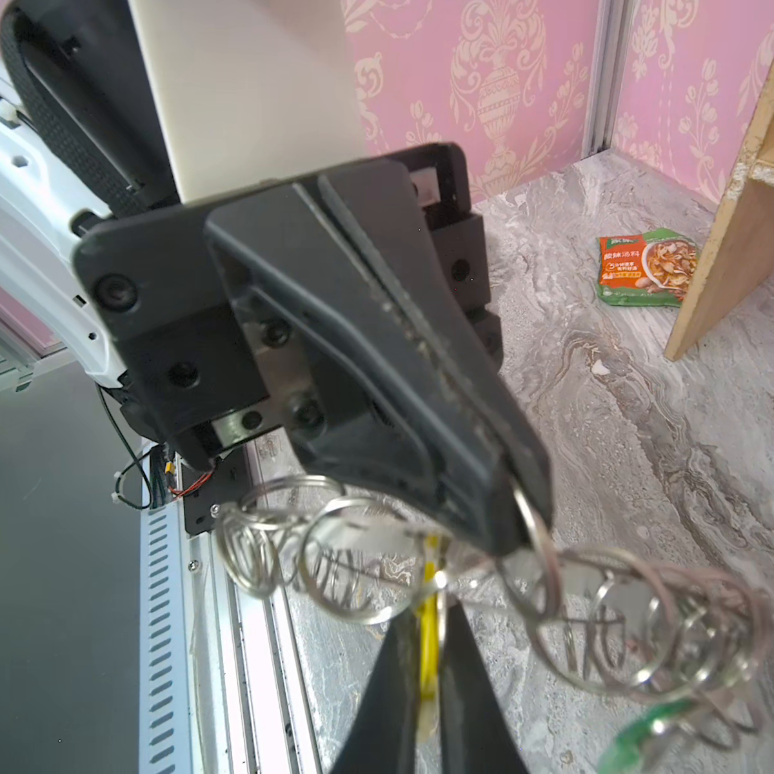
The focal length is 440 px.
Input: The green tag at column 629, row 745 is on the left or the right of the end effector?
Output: Right
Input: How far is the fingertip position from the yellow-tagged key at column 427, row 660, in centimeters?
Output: 2.0 cm
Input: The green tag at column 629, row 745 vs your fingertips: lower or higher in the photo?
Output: Lower
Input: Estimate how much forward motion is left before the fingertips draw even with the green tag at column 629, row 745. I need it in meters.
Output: 0.097 m
